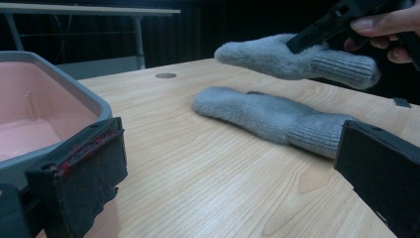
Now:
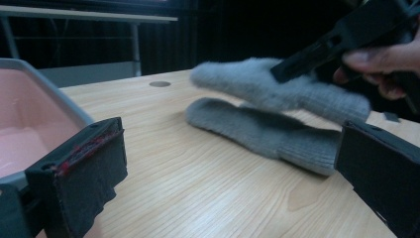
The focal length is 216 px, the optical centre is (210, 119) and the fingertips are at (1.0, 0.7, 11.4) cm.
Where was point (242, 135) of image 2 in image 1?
[250, 122]
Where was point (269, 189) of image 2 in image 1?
[280, 173]
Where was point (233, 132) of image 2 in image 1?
[241, 119]
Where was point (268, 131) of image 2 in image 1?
[277, 117]
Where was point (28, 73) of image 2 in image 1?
[39, 65]
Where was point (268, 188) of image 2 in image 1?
[279, 172]
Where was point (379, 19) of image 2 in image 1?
out of view
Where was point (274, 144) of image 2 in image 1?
[283, 129]
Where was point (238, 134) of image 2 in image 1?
[246, 121]
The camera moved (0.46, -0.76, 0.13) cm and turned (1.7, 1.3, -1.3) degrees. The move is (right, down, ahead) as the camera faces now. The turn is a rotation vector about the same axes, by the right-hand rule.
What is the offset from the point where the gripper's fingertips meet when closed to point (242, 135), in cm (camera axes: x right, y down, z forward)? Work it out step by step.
Match in image 1: (250, 122)
Lens distortion: small
With the camera's turn undone = (250, 122) rotated by (-1.7, -1.3, 1.3) degrees = (245, 129)
Parallax in y = 129 - 135 = -6 px, too small to triangulate
Depth by eye ≈ 27.4 cm
Right of the camera = (x - centre x) × depth / focal length = (242 - 210) × 27.4 / 216 = 4.1 cm
Down from the camera = (y - centre y) × depth / focal length = (135 - 119) × 27.4 / 216 = 2.0 cm
Offset = (right, down, depth) - fingertips = (4.1, 2.0, 27.4) - (1.0, 0.7, 11.4) = (3.1, 1.3, 16.0) cm
Between the fingers? no
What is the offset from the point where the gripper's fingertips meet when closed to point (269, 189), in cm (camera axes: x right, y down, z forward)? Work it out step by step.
Match in image 1: (280, 173)
Lens distortion: small
With the camera's turn undone = (280, 173) rotated by (-1.7, -1.3, 1.3) degrees = (274, 181)
Parallax in y = 181 - 189 = -8 px, too small to triangulate
Depth by eye ≈ 20.9 cm
Right of the camera ≈ 5.8 cm
Down from the camera ≈ 6.9 cm
Offset = (right, down, depth) - fingertips = (5.8, 6.9, 20.9) - (1.0, 0.7, 11.4) = (4.8, 6.2, 9.5) cm
Between the fingers? no
